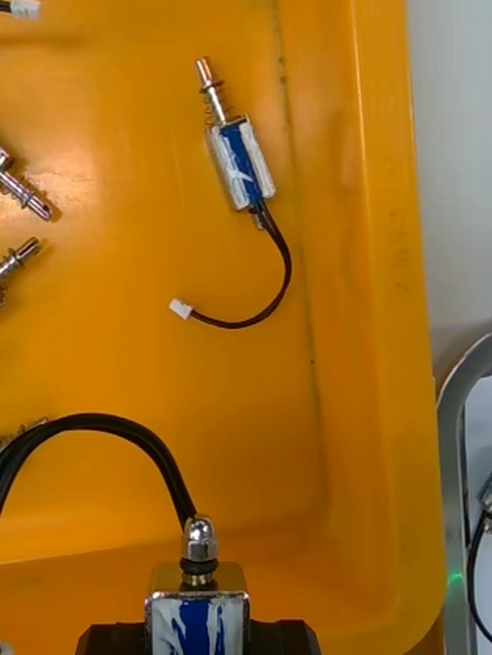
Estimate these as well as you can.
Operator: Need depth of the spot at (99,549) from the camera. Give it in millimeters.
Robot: 247
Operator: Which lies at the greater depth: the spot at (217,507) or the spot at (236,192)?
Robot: spot at (217,507)
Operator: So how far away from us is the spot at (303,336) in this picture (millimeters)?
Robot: 244
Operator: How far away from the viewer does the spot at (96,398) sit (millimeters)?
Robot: 237
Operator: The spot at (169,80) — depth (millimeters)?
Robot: 222
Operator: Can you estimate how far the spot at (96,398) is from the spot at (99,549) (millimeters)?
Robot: 65
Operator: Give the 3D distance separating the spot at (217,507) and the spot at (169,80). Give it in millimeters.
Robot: 167
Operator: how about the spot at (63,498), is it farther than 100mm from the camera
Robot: yep
